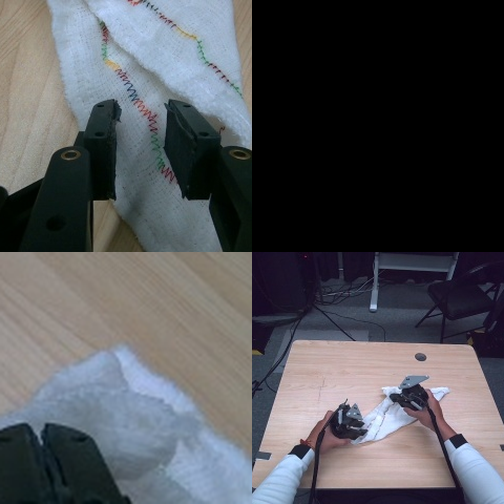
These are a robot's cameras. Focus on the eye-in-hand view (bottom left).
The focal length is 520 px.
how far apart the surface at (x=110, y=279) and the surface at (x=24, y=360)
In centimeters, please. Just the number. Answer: 5.9
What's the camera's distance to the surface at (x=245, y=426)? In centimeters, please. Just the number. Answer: 19.9
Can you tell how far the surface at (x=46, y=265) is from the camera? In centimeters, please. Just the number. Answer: 22.4
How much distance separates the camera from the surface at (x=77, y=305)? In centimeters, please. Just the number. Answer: 21.4
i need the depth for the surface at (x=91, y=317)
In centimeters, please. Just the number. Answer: 21.2
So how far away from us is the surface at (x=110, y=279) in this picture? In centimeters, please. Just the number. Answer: 22.8
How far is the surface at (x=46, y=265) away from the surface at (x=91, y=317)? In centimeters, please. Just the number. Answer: 3.3
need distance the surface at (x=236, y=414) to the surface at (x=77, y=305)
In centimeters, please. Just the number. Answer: 7.4
